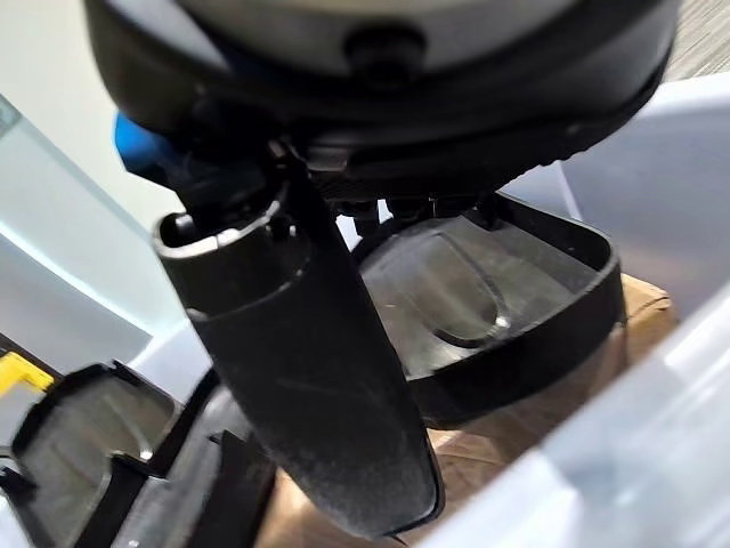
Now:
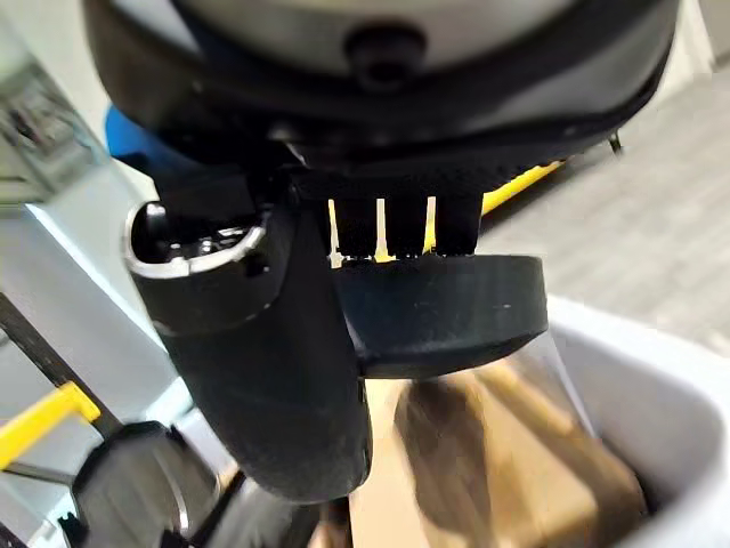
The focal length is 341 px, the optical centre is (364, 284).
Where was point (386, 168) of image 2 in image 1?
on the gripper
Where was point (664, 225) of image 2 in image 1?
hidden
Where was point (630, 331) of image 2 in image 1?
[689, 93]
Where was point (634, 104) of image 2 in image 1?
on the gripper
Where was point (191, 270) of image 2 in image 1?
moved
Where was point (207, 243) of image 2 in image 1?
moved
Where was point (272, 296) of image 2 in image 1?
on the gripper
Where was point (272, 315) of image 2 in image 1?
on the gripper
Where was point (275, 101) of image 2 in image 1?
on the gripper
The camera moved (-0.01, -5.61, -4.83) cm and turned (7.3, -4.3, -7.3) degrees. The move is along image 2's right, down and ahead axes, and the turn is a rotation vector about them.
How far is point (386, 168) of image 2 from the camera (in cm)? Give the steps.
Same point in image 1: it moves with the camera, so can't triangulate
Estimated depth ≈ 6.2 cm
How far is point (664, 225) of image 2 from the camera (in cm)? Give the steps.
Same point in image 1: hidden, so can't triangulate
Estimated depth ≈ 98.2 cm
